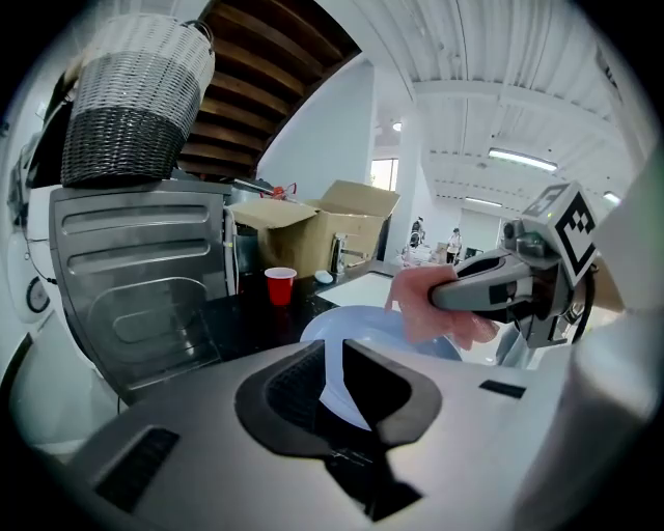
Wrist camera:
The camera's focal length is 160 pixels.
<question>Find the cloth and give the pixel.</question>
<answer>[430, 310]</answer>
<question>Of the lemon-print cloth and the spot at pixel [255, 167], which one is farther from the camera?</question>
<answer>I can't answer that: there isn't a lemon-print cloth in the photo.</answer>
